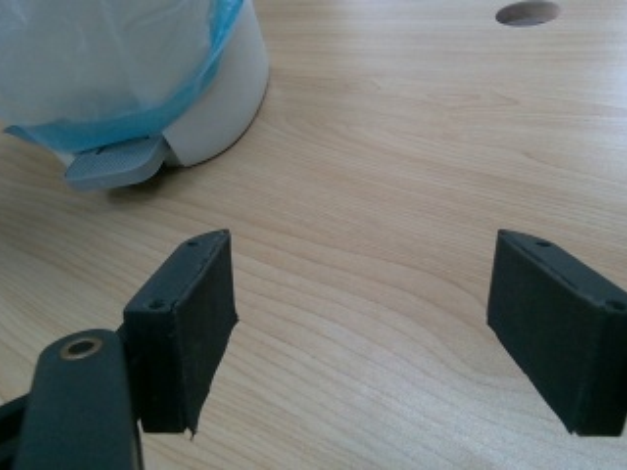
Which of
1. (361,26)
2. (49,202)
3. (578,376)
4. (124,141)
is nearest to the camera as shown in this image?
(578,376)

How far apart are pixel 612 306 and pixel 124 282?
0.237m

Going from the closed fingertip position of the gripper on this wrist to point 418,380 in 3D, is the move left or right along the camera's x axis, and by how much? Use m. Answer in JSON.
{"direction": "right", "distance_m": 0.030}

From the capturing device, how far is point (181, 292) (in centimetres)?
7.3

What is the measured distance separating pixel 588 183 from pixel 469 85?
0.119 m

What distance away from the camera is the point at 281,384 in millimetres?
180

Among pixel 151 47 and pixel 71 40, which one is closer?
pixel 71 40

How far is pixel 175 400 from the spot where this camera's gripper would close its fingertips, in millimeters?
57

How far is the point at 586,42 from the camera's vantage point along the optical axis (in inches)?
11.63

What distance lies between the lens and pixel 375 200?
240 mm

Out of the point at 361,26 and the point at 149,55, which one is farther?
the point at 361,26

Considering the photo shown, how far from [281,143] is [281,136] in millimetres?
10

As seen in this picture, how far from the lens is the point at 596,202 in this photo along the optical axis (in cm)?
20.1

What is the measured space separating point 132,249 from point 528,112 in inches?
10.16

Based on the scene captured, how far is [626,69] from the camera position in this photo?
0.263 metres

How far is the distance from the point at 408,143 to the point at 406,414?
0.546 feet

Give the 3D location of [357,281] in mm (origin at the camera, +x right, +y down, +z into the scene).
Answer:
(21, 22, 206)

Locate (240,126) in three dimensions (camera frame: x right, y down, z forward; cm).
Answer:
(-5.4, -8.0, 31.5)

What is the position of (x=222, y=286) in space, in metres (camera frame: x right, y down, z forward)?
(-0.020, 0.011, 0.094)

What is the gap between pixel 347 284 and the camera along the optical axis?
0.677ft

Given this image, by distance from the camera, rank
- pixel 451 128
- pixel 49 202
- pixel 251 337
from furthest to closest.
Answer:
1. pixel 49 202
2. pixel 451 128
3. pixel 251 337

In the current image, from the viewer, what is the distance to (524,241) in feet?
0.300

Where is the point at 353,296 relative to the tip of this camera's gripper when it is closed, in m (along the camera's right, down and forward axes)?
(0.007, 0.023, 0.089)

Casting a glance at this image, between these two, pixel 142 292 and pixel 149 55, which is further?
pixel 149 55

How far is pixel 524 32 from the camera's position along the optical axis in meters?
0.326

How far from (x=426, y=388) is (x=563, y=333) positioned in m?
0.098

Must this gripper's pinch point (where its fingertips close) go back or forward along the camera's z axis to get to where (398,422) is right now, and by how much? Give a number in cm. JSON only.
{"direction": "forward", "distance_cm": 4.6}
